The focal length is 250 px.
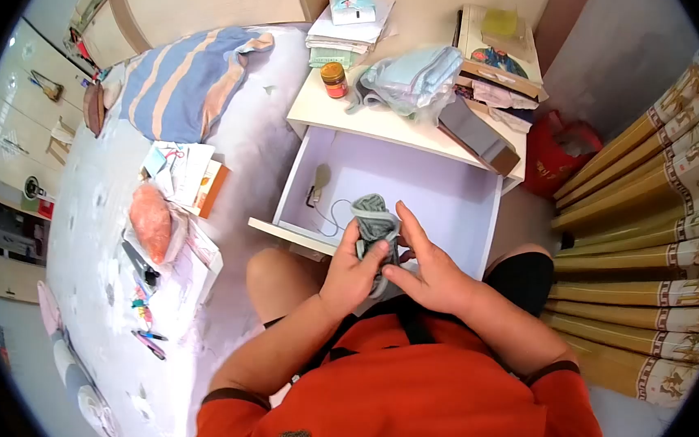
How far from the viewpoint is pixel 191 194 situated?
1.351 ft

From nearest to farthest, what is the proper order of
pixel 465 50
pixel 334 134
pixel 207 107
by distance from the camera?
pixel 465 50 < pixel 207 107 < pixel 334 134

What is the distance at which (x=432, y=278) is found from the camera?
0.861 ft

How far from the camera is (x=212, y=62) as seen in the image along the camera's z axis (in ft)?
1.50

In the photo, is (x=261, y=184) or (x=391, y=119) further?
(x=261, y=184)

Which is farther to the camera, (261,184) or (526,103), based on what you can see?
(261,184)

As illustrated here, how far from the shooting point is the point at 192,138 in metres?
0.45

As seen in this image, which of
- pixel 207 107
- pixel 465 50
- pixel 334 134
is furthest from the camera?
pixel 334 134

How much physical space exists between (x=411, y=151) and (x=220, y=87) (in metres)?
0.47

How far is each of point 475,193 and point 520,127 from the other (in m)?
0.19

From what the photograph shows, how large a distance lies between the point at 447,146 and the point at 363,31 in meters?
0.30

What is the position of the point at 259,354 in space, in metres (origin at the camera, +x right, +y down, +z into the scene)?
(-0.113, 0.172, 0.267)

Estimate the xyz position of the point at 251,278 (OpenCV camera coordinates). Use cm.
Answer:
(-18.9, 11.6, 44.8)

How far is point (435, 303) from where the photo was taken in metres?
0.26

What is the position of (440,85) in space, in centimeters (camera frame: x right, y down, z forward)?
(14.4, -21.0, 34.0)

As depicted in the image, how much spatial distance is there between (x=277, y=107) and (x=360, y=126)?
0.631ft

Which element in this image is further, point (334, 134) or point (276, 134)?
point (334, 134)

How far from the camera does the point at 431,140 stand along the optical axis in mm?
405

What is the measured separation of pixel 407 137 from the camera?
0.41m

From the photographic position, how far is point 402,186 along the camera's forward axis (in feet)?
1.82

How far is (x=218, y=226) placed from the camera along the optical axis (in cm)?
44.2

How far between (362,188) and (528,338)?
0.45 meters

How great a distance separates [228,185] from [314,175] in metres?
0.21
